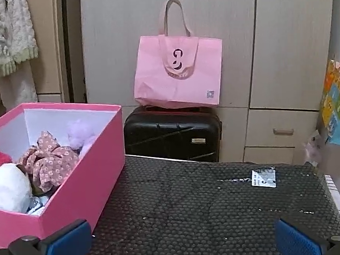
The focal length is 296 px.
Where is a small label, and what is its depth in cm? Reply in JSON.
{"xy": [263, 178], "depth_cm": 48.3}
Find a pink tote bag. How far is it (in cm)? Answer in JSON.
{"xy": [177, 71], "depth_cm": 105.9}
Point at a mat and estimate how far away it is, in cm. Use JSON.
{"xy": [205, 217], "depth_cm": 41.0}
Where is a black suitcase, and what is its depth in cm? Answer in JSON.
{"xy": [172, 132], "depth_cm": 105.6}
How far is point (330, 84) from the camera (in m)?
0.954
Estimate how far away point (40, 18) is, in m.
1.149
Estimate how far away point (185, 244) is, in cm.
36.5
